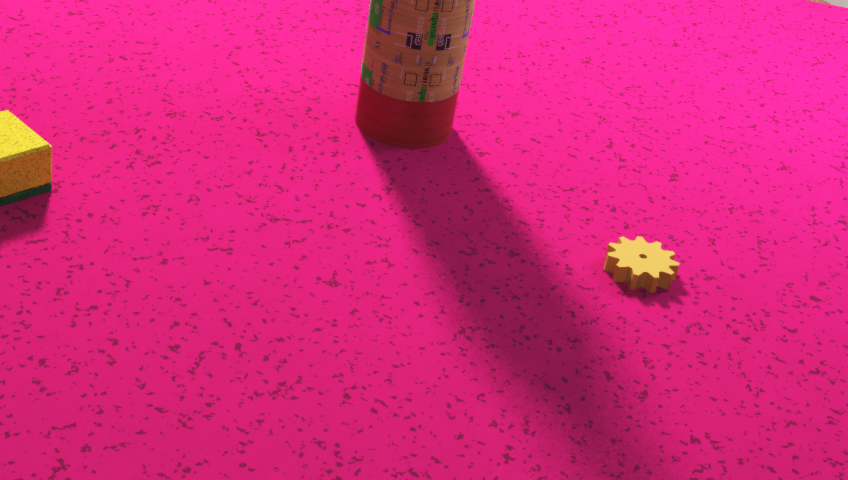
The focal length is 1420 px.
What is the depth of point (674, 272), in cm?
96.8
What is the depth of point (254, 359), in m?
0.836
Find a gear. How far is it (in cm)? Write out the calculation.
Pixel: (641, 264)
Edges: (606, 255), (676, 274)
Apparent size = sqrt((676 - 606)**2 + (274 - 255)**2) = 73 px
True size ~ 4.8 cm
Depth = focal length * true size / apparent size = 1420 * 4.8 / 73 = 93.4 cm
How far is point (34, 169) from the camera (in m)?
0.934
